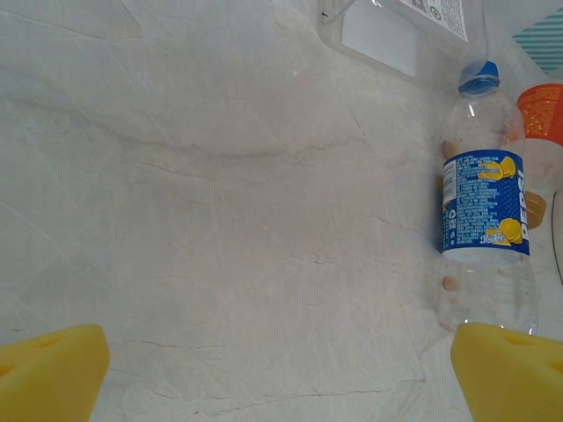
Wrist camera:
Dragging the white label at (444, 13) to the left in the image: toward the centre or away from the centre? toward the centre
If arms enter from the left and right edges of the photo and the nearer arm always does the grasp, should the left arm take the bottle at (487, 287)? no
